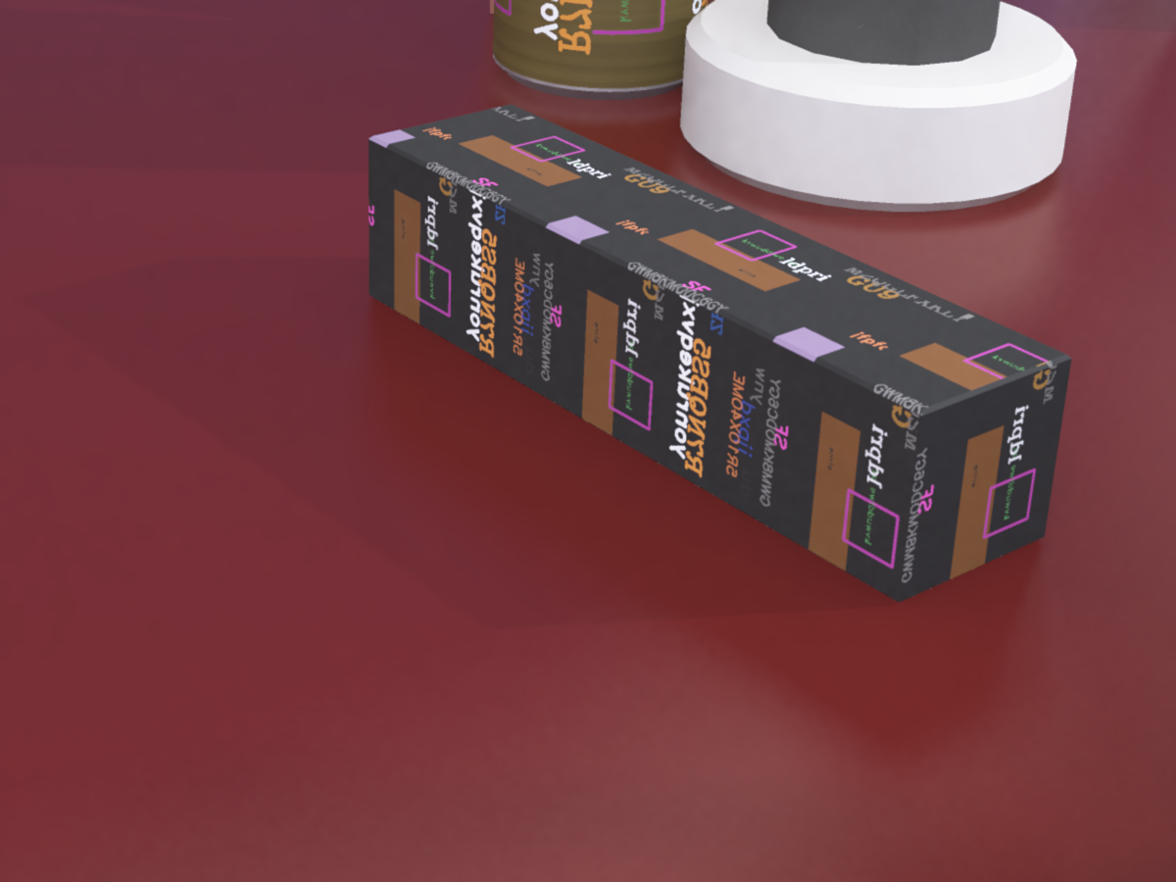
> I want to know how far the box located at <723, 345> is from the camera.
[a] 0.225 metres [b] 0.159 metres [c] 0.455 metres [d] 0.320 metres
[c]
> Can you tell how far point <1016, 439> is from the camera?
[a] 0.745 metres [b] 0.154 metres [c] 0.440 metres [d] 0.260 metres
[c]
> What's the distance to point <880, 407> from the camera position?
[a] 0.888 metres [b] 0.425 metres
[b]
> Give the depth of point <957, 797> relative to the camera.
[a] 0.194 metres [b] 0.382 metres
[b]
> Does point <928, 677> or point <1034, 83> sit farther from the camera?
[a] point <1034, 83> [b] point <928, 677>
[a]
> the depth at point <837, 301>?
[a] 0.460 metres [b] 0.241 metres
[a]
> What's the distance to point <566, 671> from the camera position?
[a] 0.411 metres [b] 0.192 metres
[a]
